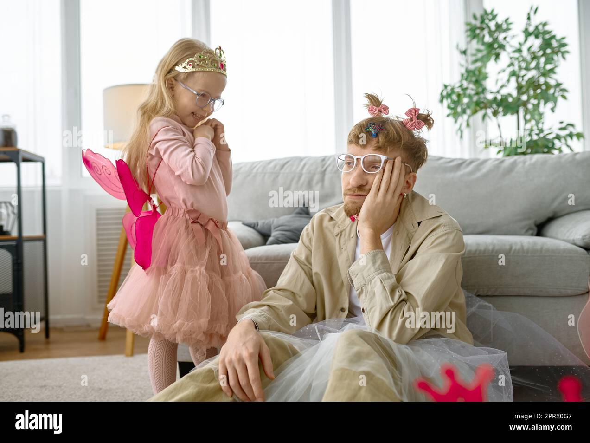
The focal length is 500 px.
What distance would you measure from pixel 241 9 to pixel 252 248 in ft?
7.36

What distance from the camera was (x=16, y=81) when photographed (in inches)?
134

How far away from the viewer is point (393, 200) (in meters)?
1.32

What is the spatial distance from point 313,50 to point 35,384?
9.04ft

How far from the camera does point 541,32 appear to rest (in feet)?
10.4

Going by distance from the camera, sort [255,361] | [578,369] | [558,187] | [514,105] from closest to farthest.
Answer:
[255,361]
[578,369]
[558,187]
[514,105]

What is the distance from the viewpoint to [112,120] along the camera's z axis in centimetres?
288

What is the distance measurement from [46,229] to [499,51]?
3.21 m

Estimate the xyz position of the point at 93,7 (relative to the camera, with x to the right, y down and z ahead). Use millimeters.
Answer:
(-1415, -1506, 3517)

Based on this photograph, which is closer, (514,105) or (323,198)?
(323,198)

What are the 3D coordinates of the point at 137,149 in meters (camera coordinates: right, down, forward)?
(-0.49, -0.22, 1.55)

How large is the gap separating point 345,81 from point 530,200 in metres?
1.78

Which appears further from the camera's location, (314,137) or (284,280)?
(314,137)

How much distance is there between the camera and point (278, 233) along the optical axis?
7.41 ft

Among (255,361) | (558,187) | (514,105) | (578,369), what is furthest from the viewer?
(514,105)

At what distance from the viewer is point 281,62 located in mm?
3644

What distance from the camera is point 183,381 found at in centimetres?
98

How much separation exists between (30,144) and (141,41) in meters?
1.05

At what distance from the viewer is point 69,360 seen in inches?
99.8

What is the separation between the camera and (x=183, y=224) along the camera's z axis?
1505 millimetres

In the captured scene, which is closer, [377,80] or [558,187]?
[558,187]

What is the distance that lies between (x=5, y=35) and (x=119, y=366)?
2469 millimetres

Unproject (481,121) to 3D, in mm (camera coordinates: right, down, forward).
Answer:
(1352, -726, 3637)
